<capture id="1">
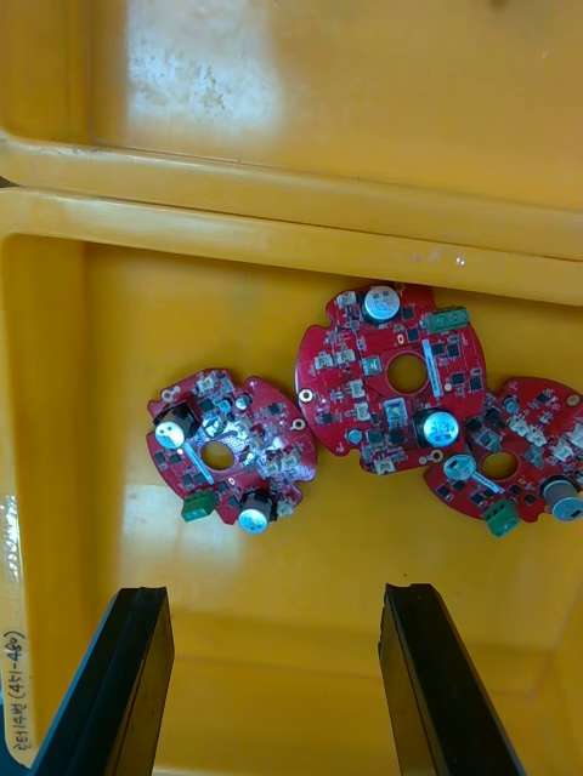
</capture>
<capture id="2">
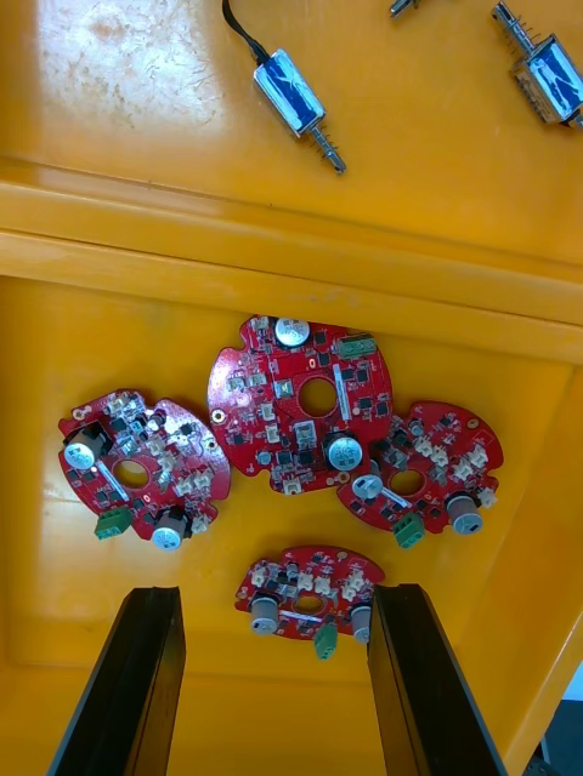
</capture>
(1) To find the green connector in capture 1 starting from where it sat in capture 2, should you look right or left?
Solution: right
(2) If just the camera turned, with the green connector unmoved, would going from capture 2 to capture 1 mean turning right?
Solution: no
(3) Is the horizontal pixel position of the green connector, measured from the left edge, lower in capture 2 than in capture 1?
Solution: yes
